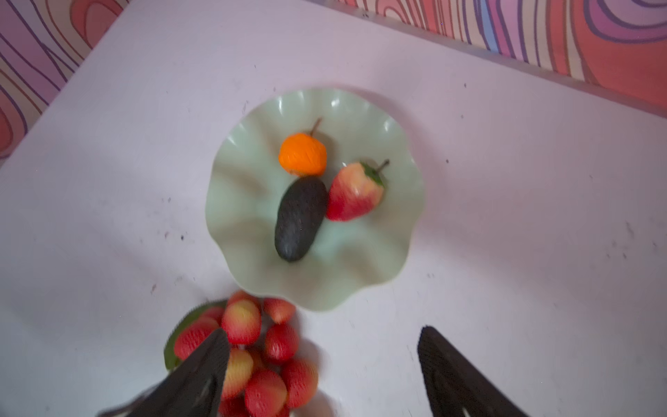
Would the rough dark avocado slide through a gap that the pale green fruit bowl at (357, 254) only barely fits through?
yes
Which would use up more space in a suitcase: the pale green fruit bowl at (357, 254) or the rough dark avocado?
the pale green fruit bowl
